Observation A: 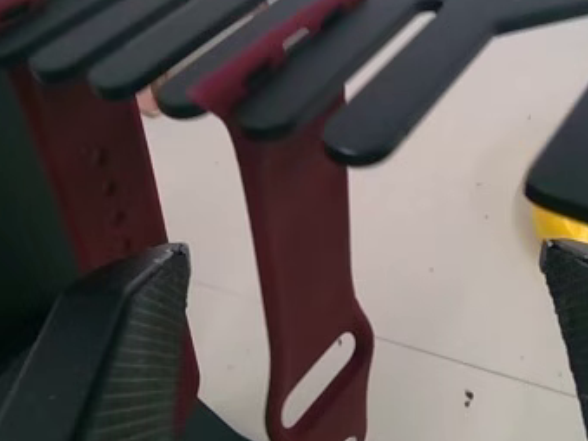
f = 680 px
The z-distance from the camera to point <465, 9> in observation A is 0.083 m.
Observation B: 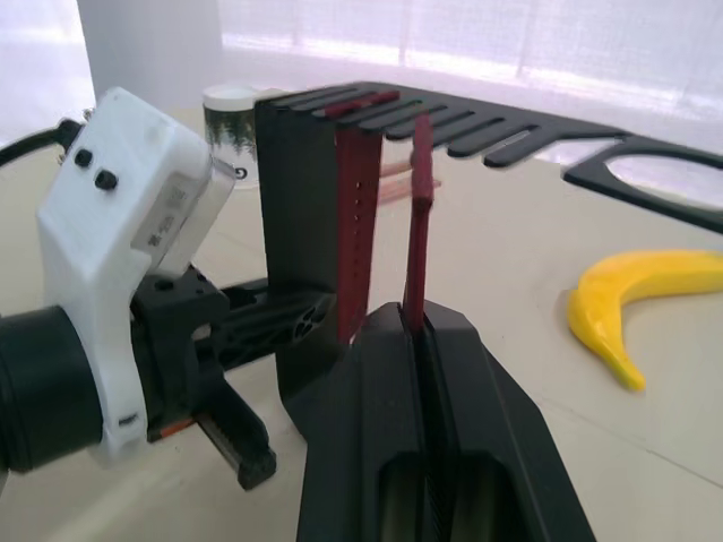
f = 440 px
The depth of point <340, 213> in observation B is 0.168 m.
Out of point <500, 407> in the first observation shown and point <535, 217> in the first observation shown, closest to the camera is point <500, 407> in the first observation shown.
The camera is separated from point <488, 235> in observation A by 0.317 m.
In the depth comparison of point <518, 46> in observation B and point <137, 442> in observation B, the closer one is point <137, 442> in observation B.
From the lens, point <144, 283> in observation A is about 0.082 m away.
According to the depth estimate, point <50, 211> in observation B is 0.131 m from the camera.
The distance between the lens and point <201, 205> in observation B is 0.132 m.
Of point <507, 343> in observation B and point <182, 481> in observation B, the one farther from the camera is point <507, 343> in observation B.
